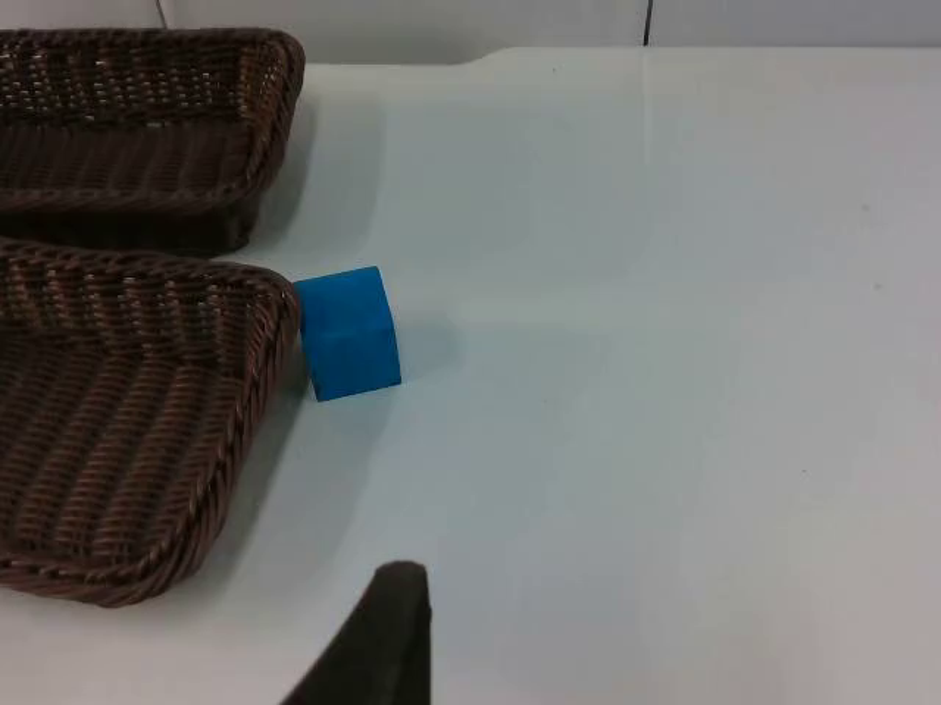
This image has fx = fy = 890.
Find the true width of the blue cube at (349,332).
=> My estimate is 48 mm.
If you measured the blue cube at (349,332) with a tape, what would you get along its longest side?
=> around 68 mm
